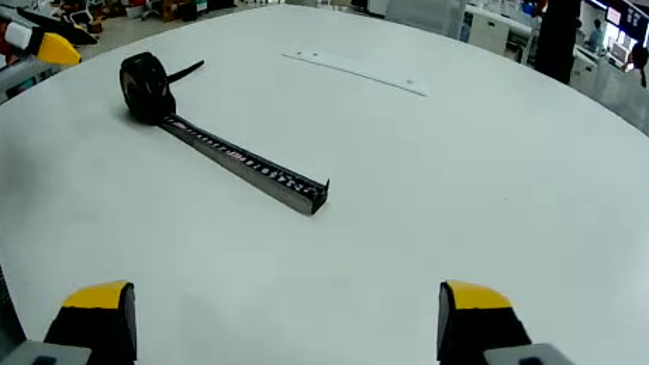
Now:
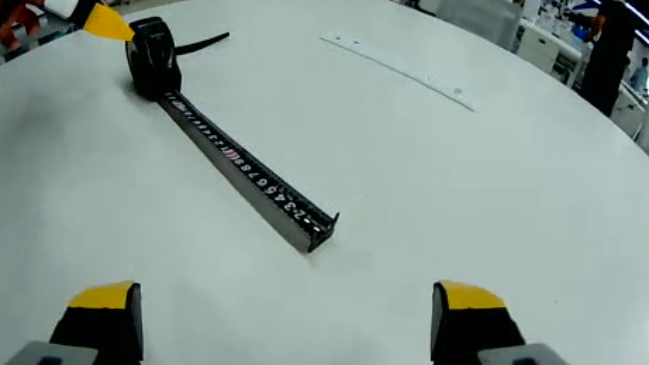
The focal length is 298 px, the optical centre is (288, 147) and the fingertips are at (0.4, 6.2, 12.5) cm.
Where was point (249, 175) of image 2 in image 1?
[254, 167]
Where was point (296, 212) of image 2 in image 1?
[296, 186]
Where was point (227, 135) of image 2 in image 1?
[227, 142]
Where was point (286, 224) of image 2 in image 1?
[290, 197]
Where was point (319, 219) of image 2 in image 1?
[315, 188]
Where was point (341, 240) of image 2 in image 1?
[335, 203]
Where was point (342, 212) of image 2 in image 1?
[330, 183]
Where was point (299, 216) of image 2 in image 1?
[299, 189]
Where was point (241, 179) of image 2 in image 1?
[247, 172]
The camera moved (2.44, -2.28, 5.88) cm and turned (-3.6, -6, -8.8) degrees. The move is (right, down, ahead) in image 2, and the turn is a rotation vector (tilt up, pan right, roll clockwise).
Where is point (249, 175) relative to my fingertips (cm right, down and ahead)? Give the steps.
Match in image 1: (254, 167)
Lens distortion: small
With the camera's turn undone = (254, 167) rotated by (3.6, 6, 8.8) degrees = (284, 145)
Disparity in x = 284 − 249 = 35 px
Pixels from centre = 284 − 288 = -4 px
Depth = (focal length × move right − pixels from centre × move ahead) ÷ disparity = (298 × 2.44 − (-4) × 5.88) ÷ 35 = (727.12 − (-23.52)) ÷ 35 = 750.64 ÷ 35 = 21.4 cm
Right of the camera = (x − centre x) × depth ÷ focal length = (249 − 288) × 21.4 ÷ 298 = -2.8 cm
Down from the camera = (y − centre y) × depth ÷ focal length = (175 − 147) × 21.4 ÷ 298 = 2.0 cm
Offset = (right, down, depth) − fingertips = (-2.8, 2.0, 21.4) − (0.4, 6.2, 12.5) = (-3.2, -4.2, 8.9) cm
Between the fingers? no
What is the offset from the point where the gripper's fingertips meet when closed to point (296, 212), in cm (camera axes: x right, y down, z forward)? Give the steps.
Match in image 1: (296, 186)
Lens distortion: small
With the camera's turn undone = (296, 186) rotated by (3.6, 6, 8.8) degrees = (323, 171)
Disparity in y = 171 − 212 = -41 px
Pixels from centre = 171 − 147 = 24 px
Depth = (focal length × move down − pixels from centre × move ahead) ÷ disparity = (298 × (-2.28) − 24 × 5.88) ÷ (-41) = (-679.44 − 141.12) ÷ (-41) = -820.56 ÷ (-41) = 20.0 cm
Right of the camera = (x − centre x) × depth ÷ focal length = (296 − 288) × 20.0 ÷ 298 = 0.5 cm
Down from the camera = (y − centre y) × depth ÷ focal length = (212 − 147) × 20.0 ÷ 298 = 4.4 cm
Offset = (right, down, depth) − fingertips = (0.5, 4.4, 20.0) − (0.4, 6.2, 12.5) = (0.1, -1.8, 7.5) cm
Between the fingers? no
